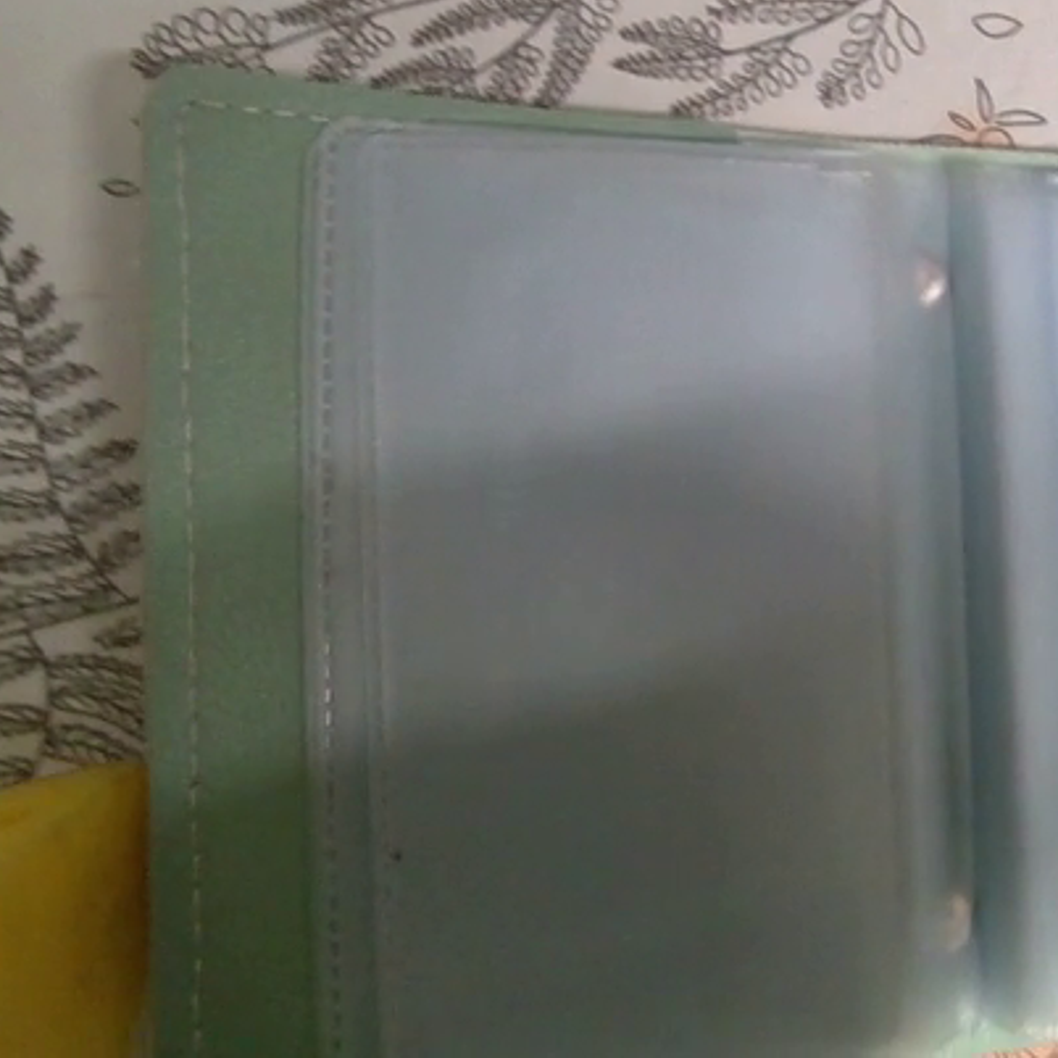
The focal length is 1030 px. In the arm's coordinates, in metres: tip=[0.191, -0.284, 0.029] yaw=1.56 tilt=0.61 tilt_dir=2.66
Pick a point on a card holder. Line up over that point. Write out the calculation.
Card holder: pixel (685, 588)
Going straight down, the gripper lands at: (656, 780)
Gap right in the picture ≈ 0.004 m
Gap up in the picture ≈ 0.019 m
Picture right, in the arm's axes = (cos(yaw), sin(yaw)) = (cos(1.56), sin(1.56)) = (0.011, 1.000)
Picture up, in the arm's axes = (-sin(yaw), cos(yaw)) = (-1.000, 0.011)
Move = gap right × picture right + gap up × picture up = 0.004 × (0.011, 1.000) + 0.019 × (-1.000, 0.011) = (-0.019, 0.004) m
Goal = tip + move = (0.191, -0.284) + (-0.019, 0.004) = (0.172, -0.280) m
Length of the move = √((-0.019)² + 0.004²) = 0.019 m
Lined up before the move (within 0.02 m)? 0.019 < 0.02, so yes
